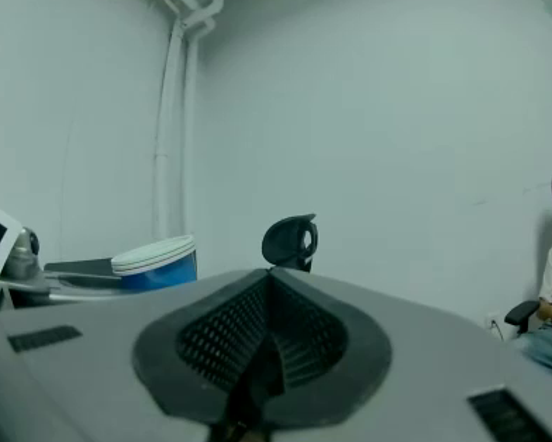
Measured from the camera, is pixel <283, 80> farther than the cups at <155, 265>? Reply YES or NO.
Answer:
YES
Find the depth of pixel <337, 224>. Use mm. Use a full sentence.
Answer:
Pixel <337, 224> is at a depth of 1166 mm.
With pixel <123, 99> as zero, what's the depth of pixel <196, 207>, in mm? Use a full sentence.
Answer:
Taking pixel <123, 99> as the reference, pixel <196, 207> is farther away by 493 mm.
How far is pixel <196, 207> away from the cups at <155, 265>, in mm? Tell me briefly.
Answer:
Straight-line distance, pixel <196, 207> to the cups at <155, 265>: 1352 mm.
